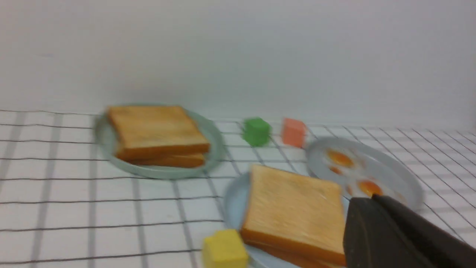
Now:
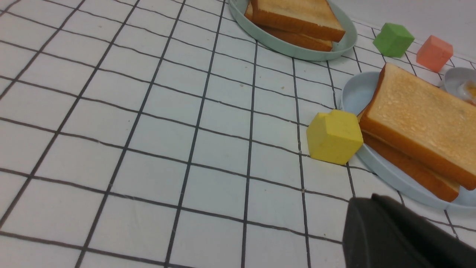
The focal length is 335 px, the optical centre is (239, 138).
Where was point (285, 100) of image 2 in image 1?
[174, 229]
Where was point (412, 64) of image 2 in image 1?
[280, 146]
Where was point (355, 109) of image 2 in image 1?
[238, 213]
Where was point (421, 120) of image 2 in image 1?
[291, 213]
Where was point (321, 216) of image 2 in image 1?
out of view
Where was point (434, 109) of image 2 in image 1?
[299, 197]
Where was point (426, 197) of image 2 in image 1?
out of view
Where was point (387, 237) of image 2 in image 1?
on the gripper
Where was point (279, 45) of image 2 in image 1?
[156, 174]
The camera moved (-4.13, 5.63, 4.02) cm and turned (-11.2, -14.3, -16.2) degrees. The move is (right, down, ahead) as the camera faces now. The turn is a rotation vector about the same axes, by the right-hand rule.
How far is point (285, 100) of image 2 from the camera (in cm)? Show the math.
Match in image 1: (174, 229)
Lens distortion: small
Without the rotation = (174, 229) rotated by (11.2, 14.3, 16.2) degrees = (246, 152)
Shift in y = 152 - 100 = 52 px
Pixels from centre = 152 - 138 = 14 px
Depth = (focal length · move down - pixels from centre · move ahead) / shift = (335 · 5.63 - 14 · 4.02) / 52 = (1886.05 - 56.28) / 52 = 1829.77 / 52 = 35.2 cm
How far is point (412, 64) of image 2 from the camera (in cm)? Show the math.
Match in image 1: (280, 146)
Lens distortion: small
Without the rotation = (280, 146) rotated by (11.2, 14.3, 16.2) degrees = (375, 103)
Shift in y = 103 - 64 = 39 px
Pixels from centre = 103 - 138 = -35 px
Depth = (focal length · move down - pixels from centre · move ahead) / shift = (335 · 5.63 - (-35) · 4.02) / 39 = (1886.05 - (-140.7)) / 39 = 2026.75 / 39 = 52.0 cm
